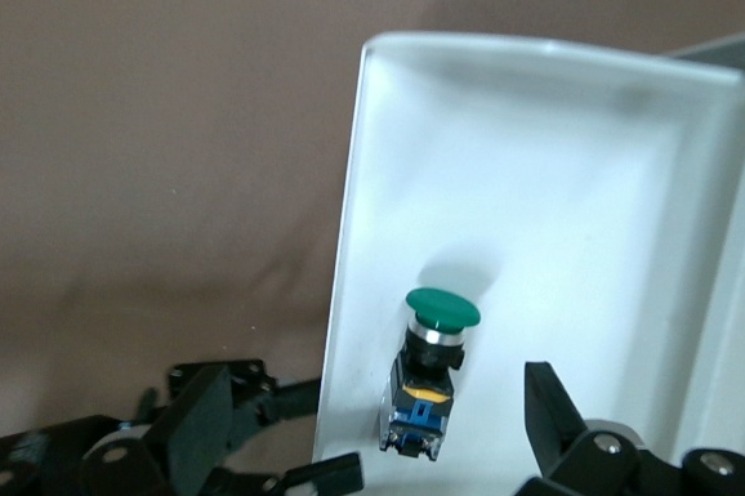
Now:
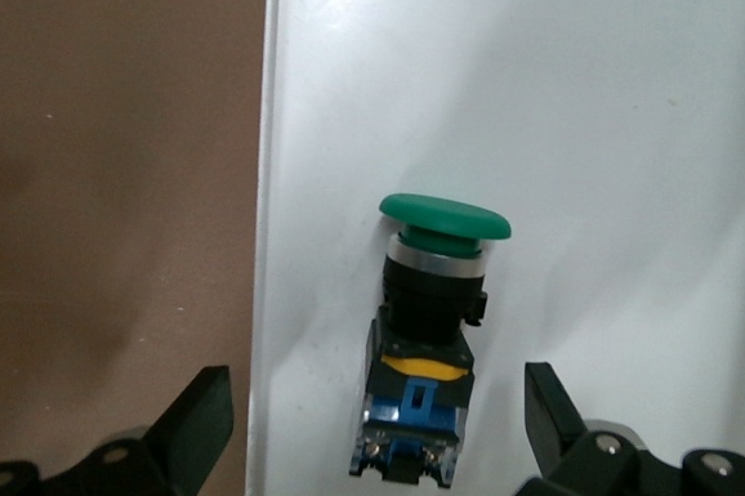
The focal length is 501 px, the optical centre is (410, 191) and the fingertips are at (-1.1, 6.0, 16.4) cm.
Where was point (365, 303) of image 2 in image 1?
[391, 347]
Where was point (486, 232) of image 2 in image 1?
[468, 318]
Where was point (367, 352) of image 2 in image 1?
[392, 380]
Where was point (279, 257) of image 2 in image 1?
[342, 319]
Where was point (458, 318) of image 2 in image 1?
[447, 366]
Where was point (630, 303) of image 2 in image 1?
[553, 357]
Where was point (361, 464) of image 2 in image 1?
[387, 444]
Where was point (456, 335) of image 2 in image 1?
[445, 376]
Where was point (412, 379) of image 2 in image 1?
[419, 400]
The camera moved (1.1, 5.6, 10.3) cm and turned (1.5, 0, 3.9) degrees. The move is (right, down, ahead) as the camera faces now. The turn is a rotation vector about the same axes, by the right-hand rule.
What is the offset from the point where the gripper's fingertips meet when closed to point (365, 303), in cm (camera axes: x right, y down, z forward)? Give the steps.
In image 1: (391, 347)
Lens distortion: small
Corrected for the turn = (391, 347) rotated by (-1.5, 0, -3.9) degrees = (402, 362)
Shift in y = 362 - 303 = 59 px
Pixels from centre = 362 - 191 = 171 px
Depth = (focal length * move down - pixels from centre * move ahead) / shift = (501 * 5.6 - 171 * 10.3) / 59 = (2805.6 - 1761.3) / 59 = 1044.3 / 59 = 17.7 cm
Right of the camera = (x - centre x) * depth / focal length = (365 - 410) * 17.7 / 501 = -1.6 cm
Down from the camera = (y - centre y) * depth / focal length = (303 - 191) * 17.7 / 501 = 4.0 cm
Offset = (right, down, depth) - fingertips = (-1.6, 4.0, 17.7) - (-1.1, 6.0, 16.4) = (-0.5, -2.0, 1.3) cm
Would closing now pinch that exact spot? no
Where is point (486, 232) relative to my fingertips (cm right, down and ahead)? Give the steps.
In image 1: (468, 318)
Lens distortion: small
Corrected for the turn = (468, 318) rotated by (-1.5, 0, -3.9) degrees = (477, 328)
Shift in y = 328 - 232 = 96 px
Pixels from centre = 328 - 191 = 137 px
Depth = (focal length * move down - pixels from centre * move ahead) / shift = (501 * 5.6 - 137 * 10.3) / 96 = (2805.6 - 1411.1) / 96 = 1394.5 / 96 = 14.5 cm
Right of the camera = (x - centre x) * depth / focal length = (486 - 410) * 14.5 / 501 = 2.2 cm
Down from the camera = (y - centre y) * depth / focal length = (232 - 191) * 14.5 / 501 = 1.2 cm
Offset = (right, down, depth) - fingertips = (2.2, 1.2, 14.5) - (-1.1, 6.0, 16.4) = (3.3, -4.8, -1.9) cm
Would closing now pinch that exact spot? no
